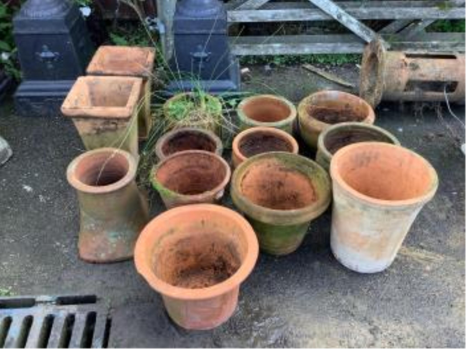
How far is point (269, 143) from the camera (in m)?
2.76
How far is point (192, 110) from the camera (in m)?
2.91
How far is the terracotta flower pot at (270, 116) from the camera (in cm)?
300.0
